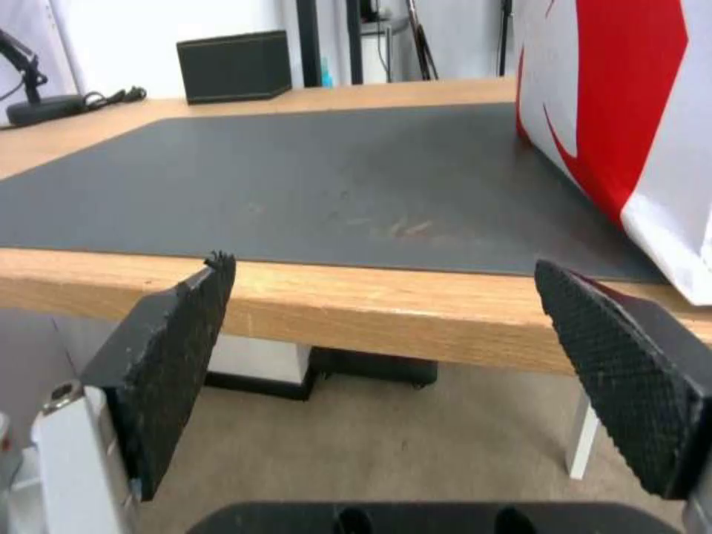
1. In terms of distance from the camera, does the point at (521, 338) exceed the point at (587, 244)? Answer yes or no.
No
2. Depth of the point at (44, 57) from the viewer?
92.4 centimetres
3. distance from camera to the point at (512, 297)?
20.4 centimetres
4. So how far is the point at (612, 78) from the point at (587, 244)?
7.9 centimetres
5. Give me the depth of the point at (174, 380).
8.9 centimetres
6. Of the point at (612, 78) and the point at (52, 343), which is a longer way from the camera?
The point at (52, 343)
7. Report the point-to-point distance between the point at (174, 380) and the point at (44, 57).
121.3 centimetres
